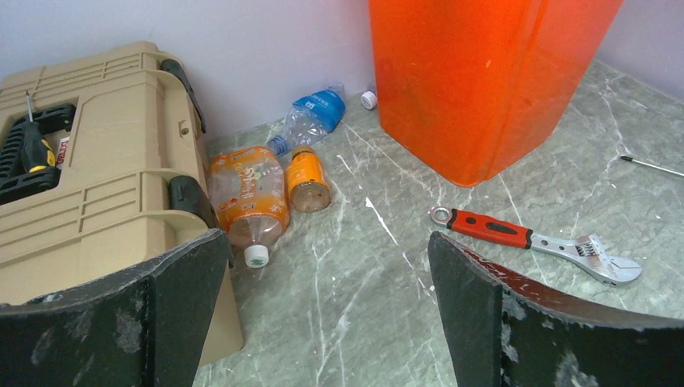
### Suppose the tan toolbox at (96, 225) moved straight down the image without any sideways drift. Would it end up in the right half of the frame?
no

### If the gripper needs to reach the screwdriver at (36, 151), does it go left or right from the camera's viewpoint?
left

